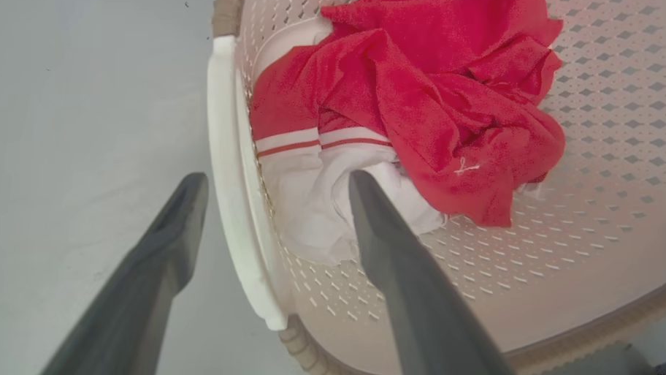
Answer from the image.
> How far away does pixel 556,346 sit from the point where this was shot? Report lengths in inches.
Maybe 8.7 in.
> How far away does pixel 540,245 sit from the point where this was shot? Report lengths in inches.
Maybe 11.9 in.
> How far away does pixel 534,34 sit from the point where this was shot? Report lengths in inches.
Maybe 11.3 in.
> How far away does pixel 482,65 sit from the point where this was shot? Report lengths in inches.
Maybe 10.9 in.
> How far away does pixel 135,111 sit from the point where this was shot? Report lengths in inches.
Maybe 10.8 in.
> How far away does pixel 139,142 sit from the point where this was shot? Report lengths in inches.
Maybe 10.9 in.
